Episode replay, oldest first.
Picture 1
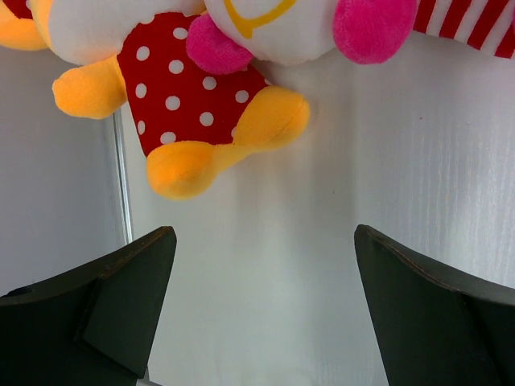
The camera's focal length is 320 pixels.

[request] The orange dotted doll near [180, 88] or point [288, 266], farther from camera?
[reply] Point [288, 266].
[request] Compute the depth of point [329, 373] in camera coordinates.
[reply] 23.2 cm.
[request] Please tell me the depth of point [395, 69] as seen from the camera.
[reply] 18.0 cm.
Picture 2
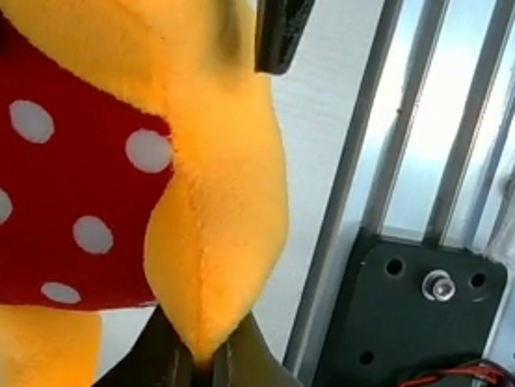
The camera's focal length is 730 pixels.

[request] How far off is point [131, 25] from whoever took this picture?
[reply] 10.2 cm.
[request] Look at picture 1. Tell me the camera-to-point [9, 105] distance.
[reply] 25.8 cm.
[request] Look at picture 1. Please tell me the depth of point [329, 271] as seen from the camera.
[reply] 21.8 cm.
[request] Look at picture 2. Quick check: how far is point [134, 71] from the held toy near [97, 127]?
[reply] 1.6 cm.
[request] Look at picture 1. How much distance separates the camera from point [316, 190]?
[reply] 21.2 cm.
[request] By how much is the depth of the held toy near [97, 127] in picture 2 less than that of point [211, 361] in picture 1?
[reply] 15.9 cm.
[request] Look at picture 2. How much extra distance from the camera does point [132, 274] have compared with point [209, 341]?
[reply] 2.2 cm.
